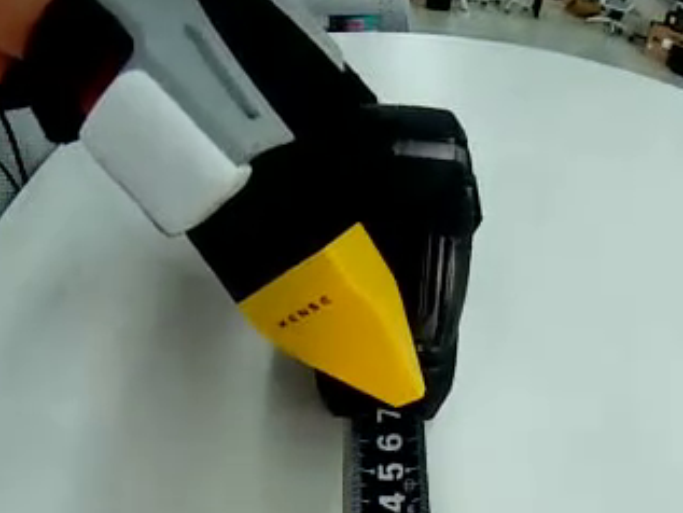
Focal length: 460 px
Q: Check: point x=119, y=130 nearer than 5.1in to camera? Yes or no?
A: Yes.
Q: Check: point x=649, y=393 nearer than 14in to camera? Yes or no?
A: Yes.
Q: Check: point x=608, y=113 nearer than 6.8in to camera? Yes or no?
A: No.
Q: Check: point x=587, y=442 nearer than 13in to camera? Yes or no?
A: Yes.
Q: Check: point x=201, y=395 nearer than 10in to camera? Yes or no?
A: Yes.
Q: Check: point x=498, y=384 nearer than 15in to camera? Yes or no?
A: Yes.
